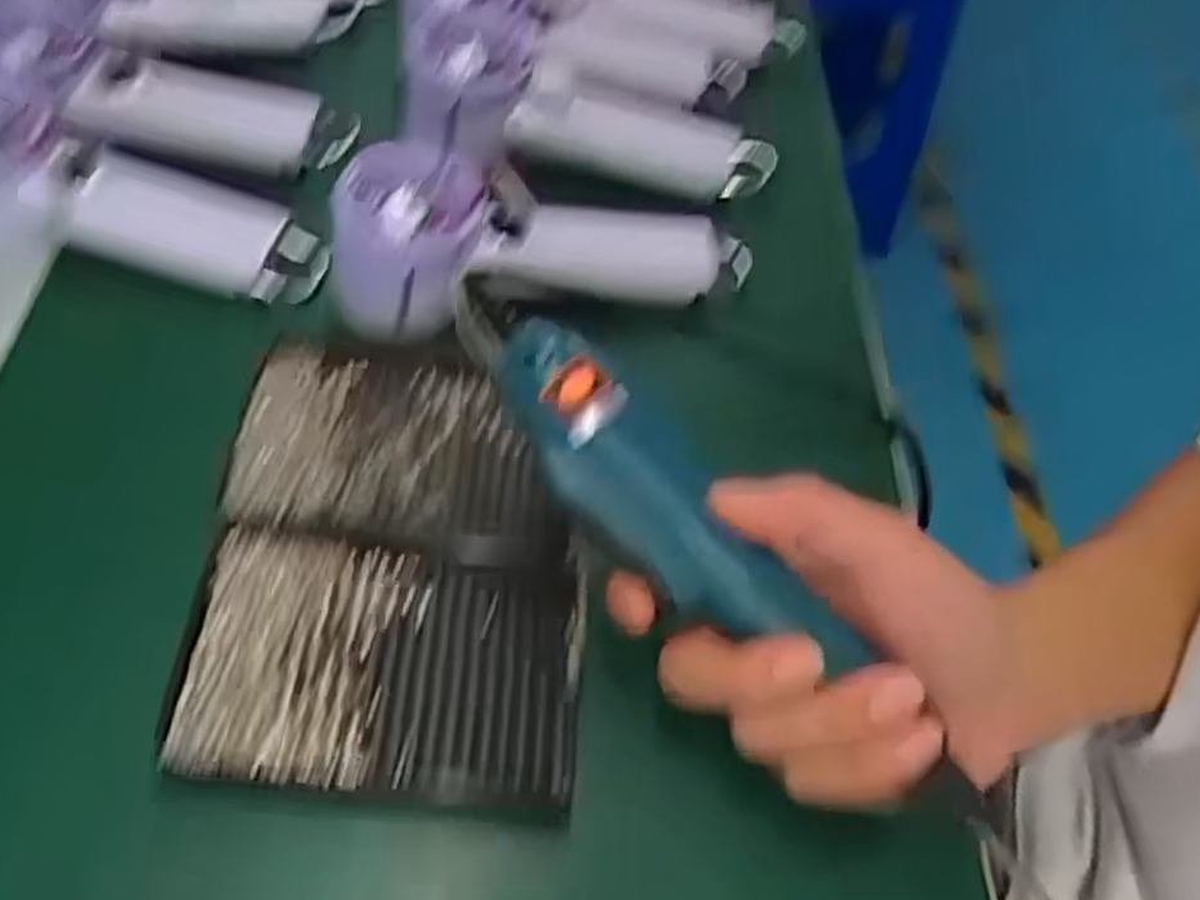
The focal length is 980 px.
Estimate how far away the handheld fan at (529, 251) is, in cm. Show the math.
Edges: (333, 246), (747, 246)
True size ≈ 19.4 cm
Apparent size = 747 − 333 = 414 px
Distance from the camera = focal length × true size ÷ apparent size = 980 × 19.4 ÷ 414 = 45.9 cm
